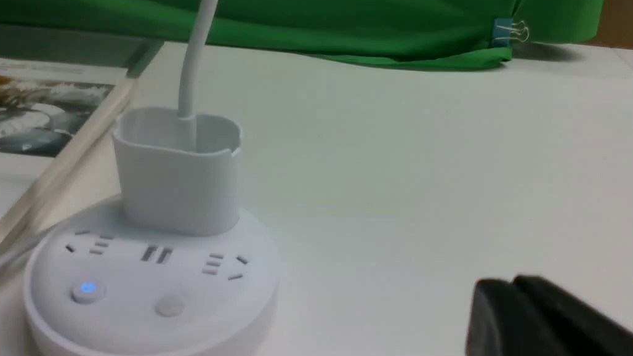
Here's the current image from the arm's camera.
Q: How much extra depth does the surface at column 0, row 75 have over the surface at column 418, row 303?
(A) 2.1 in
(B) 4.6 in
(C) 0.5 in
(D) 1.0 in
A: B
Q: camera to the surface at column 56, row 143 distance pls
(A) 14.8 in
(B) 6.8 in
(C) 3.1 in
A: A
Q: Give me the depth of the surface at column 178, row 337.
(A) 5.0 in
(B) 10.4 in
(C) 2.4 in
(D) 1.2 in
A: B
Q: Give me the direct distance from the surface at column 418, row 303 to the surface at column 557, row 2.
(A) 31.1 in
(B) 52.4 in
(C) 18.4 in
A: C
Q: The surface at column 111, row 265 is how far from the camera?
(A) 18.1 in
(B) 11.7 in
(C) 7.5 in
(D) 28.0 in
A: B
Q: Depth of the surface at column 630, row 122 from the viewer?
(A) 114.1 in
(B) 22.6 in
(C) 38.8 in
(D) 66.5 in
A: B
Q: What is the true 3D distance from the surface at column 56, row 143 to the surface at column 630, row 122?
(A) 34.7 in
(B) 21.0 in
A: B
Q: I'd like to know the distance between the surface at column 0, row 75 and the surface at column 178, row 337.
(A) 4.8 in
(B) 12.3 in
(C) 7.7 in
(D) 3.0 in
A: B
